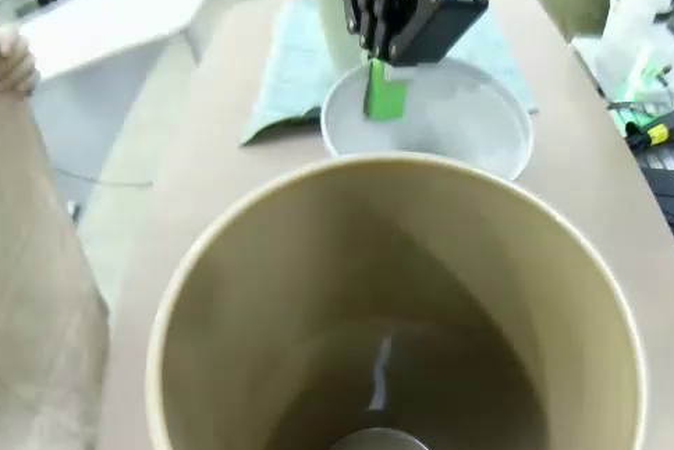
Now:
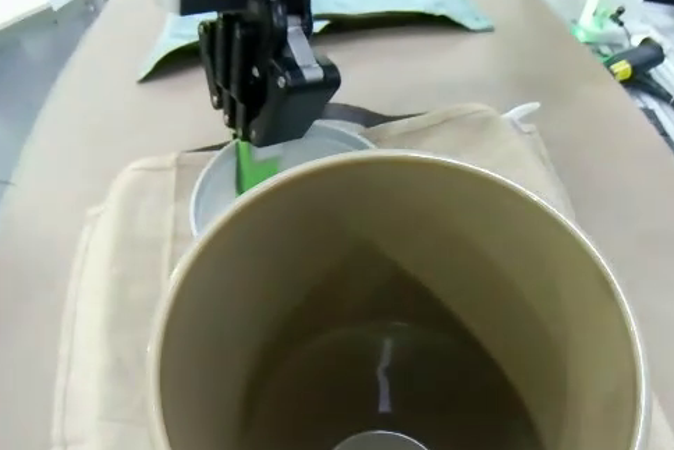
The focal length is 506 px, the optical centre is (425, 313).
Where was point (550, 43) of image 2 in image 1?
[584, 126]
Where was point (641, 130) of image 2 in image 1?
[647, 213]
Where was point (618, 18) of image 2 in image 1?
[664, 78]
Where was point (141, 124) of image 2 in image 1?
[246, 189]
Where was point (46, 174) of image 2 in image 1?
[167, 223]
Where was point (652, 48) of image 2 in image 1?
out of view
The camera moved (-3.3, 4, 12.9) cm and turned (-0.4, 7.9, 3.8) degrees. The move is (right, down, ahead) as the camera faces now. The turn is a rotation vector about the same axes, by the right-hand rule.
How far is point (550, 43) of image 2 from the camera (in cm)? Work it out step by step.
In image 1: (584, 126)
Lens distortion: too large to triangulate
Estimated depth ≈ 48.2 cm
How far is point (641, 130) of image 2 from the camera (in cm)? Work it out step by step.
In image 1: (647, 213)
Lens distortion: too large to triangulate
Estimated depth ≈ 41.4 cm
